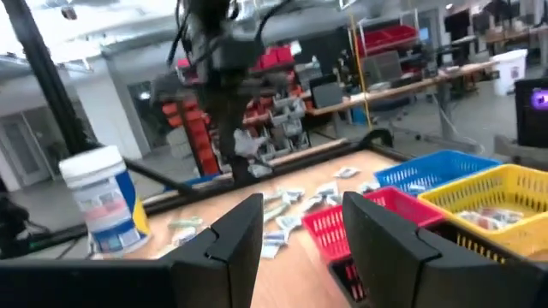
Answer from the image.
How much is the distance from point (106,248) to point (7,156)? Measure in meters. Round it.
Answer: 6.0
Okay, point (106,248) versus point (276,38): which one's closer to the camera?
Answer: point (106,248)
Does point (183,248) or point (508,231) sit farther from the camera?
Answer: point (508,231)
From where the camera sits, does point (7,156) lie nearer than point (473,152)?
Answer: No
